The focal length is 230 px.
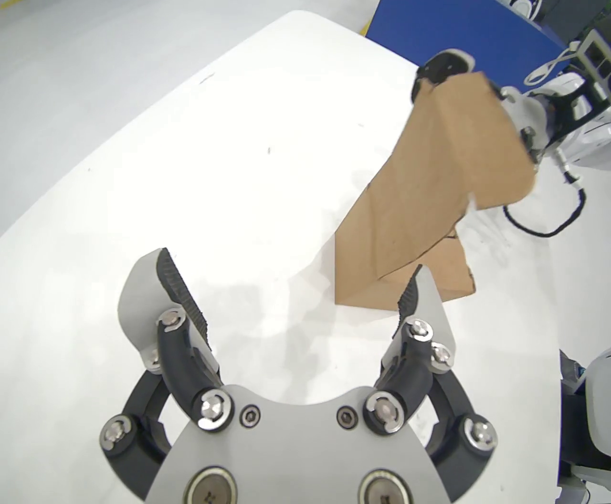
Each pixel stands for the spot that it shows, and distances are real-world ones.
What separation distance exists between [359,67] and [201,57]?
150.8cm

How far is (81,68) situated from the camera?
112.7cm

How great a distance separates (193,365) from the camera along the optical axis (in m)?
0.068

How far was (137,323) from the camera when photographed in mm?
77

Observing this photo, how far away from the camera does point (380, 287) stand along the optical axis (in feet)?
0.566

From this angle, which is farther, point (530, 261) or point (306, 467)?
point (530, 261)

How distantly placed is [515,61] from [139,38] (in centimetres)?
199.5

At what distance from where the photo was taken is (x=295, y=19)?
0.422 metres

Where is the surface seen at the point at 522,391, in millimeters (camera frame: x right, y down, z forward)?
(251, 149, 231)

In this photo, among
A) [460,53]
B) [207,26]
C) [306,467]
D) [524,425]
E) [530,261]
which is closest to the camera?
[306,467]

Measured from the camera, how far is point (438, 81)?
210 mm

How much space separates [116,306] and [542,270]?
530mm

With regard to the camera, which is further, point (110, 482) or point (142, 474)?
point (110, 482)

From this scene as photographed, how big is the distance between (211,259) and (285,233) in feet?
0.255

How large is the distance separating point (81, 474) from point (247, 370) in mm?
128

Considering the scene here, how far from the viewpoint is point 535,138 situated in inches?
7.76

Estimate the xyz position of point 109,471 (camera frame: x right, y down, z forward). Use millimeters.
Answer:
(-127, 144, 136)

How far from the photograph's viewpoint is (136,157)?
0.230 m

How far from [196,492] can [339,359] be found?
0.556ft

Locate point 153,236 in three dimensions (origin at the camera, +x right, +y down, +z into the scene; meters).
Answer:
(-0.131, -0.020, 0.205)

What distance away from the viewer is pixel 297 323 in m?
0.205

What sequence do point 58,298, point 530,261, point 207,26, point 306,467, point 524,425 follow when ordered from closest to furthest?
1. point 306,467
2. point 58,298
3. point 524,425
4. point 530,261
5. point 207,26

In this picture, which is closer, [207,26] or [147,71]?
[147,71]
